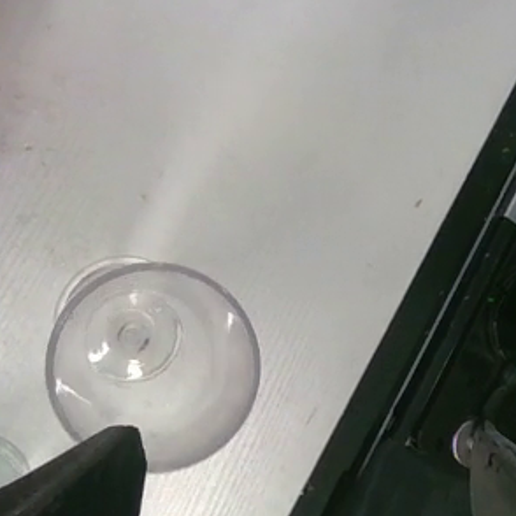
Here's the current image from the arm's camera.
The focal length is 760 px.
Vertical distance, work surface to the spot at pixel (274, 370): 0.000 m
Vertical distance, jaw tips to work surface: 0.263 m
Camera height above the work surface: 0.405 m
